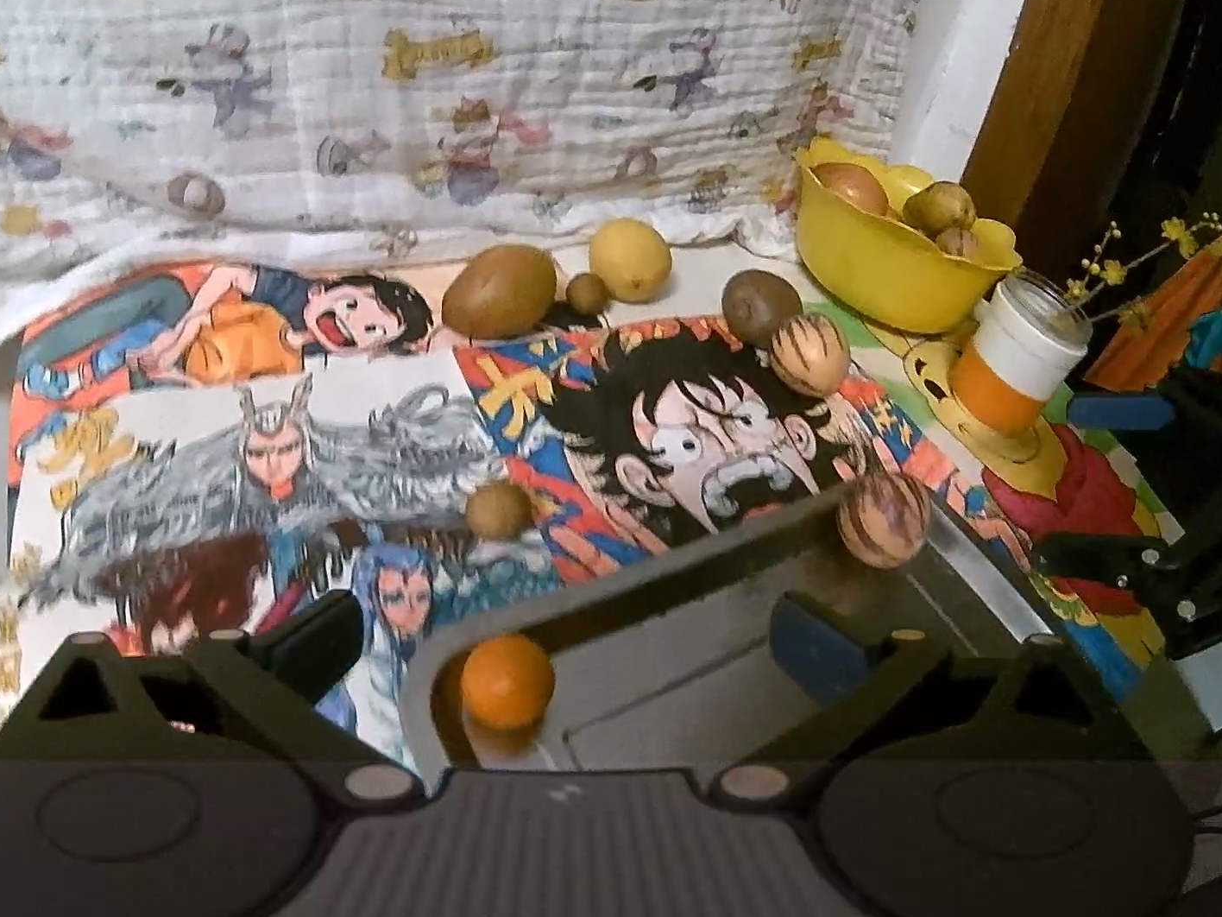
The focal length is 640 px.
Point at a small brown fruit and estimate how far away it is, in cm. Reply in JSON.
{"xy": [496, 510], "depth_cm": 26.9}
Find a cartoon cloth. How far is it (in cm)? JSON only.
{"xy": [1095, 502], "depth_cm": 37.3}
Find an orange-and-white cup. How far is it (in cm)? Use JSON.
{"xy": [1028, 343], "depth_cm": 35.4}
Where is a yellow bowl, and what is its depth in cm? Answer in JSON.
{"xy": [874, 264], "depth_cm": 42.9}
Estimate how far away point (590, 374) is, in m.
0.375
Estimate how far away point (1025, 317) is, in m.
0.352
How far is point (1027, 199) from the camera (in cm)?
46.5
